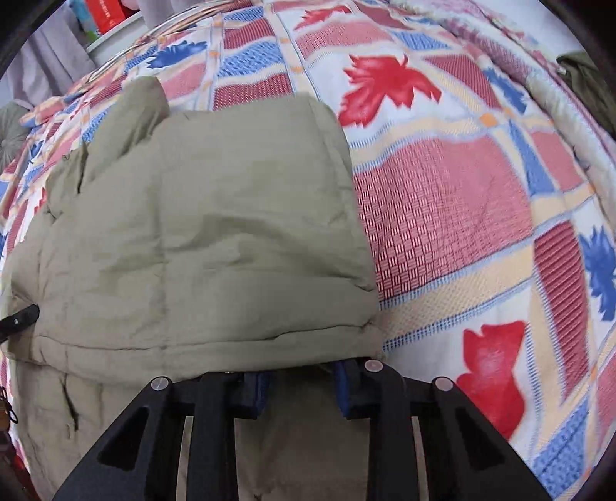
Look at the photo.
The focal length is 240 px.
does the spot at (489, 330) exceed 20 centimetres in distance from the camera no
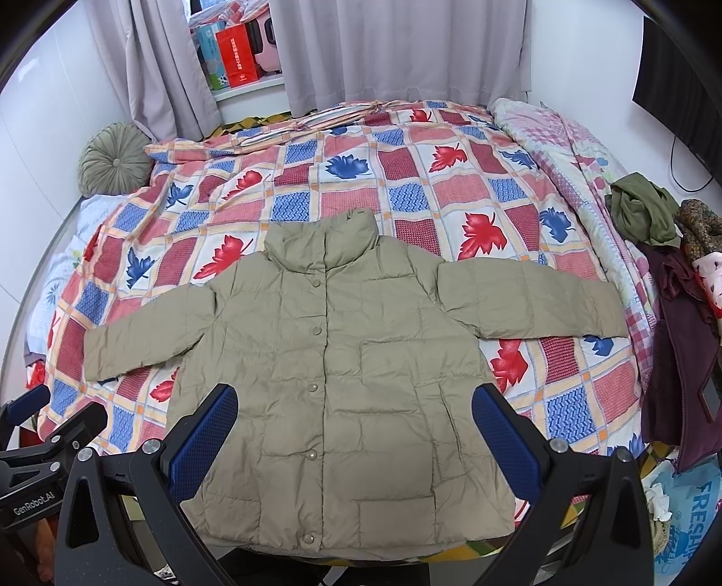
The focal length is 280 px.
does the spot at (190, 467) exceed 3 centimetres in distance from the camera yes
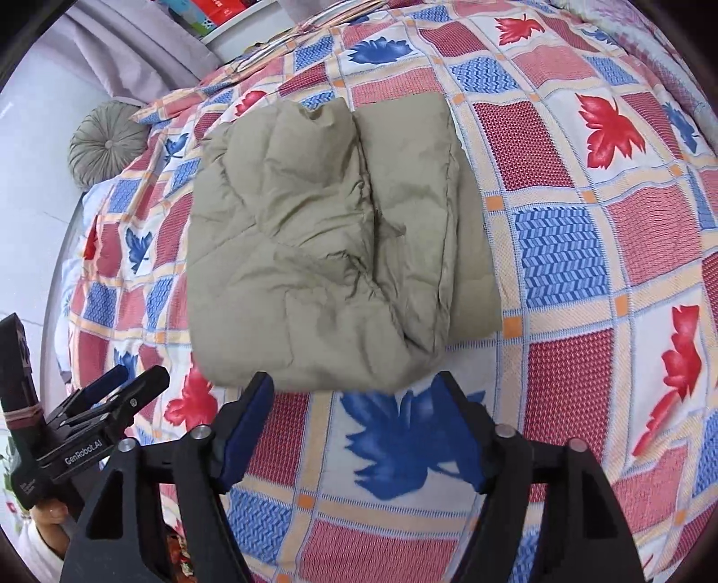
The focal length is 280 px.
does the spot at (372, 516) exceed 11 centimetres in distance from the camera yes
